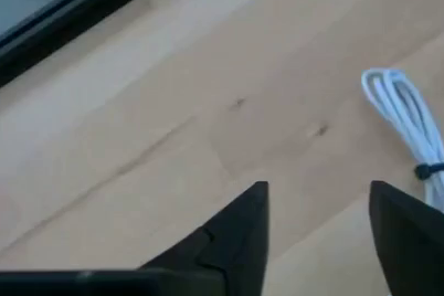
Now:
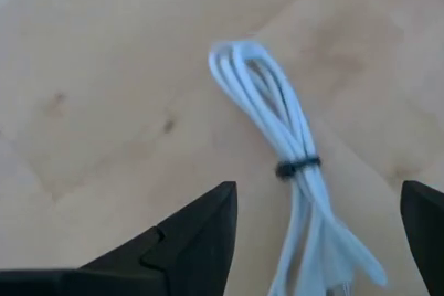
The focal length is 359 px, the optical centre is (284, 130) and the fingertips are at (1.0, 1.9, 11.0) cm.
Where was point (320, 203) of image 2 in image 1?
out of view
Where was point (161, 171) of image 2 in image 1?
[313, 166]
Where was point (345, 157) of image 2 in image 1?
out of view
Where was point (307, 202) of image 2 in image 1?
[440, 200]
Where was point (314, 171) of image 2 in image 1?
out of view
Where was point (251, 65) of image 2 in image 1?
[395, 86]
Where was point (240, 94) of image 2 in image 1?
[388, 107]
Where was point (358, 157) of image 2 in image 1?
out of view
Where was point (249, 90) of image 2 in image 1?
[396, 104]
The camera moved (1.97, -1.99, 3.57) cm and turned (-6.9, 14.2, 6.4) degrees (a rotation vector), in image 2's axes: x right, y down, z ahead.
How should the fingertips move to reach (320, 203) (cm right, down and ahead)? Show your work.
Same point in image 1: out of view, so can't triangulate
Depth ≈ 12.1 cm
Right of the camera = (x − centre x) × depth / focal length = (320 − 284) × 12.1 / 359 = 1.2 cm
Down from the camera = (y − centre y) × depth / focal length = (203 − 130) × 12.1 / 359 = 2.5 cm
Offset = (right, down, depth) − fingertips = (1.2, 2.5, 12.1) − (1.0, 1.9, 11.0) = (0.2, 0.6, 1.1) cm
Between the fingers? maybe
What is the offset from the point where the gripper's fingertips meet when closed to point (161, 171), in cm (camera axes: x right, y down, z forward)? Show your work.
Same point in image 1: (313, 166)
Lens distortion: small
Without the rotation = (313, 166) rotated by (6.9, -14.2, -6.4) degrees = (225, 124)
Shift in x = 225 − 161 = 64 px
Pixels from centre = 225 − 284 = -59 px
Depth = (focal length × move right − pixels from centre × move ahead) / shift = (359 × 1.97 − (-59) × 3.57) / 64 = (707.23 − (-210.63)) / 64 = 917.86 / 64 = 14.3 cm
Right of the camera = (x − centre x) × depth / focal length = (161 − 284) × 14.3 / 359 = -4.9 cm
Down from the camera = (y − centre y) × depth / focal length = (171 − 130) × 14.3 / 359 = 1.6 cm
Offset = (right, down, depth) − fingertips = (-4.9, 1.6, 14.3) − (1.0, 1.9, 11.0) = (-5.9, -0.3, 3.3) cm
Between the fingers? no
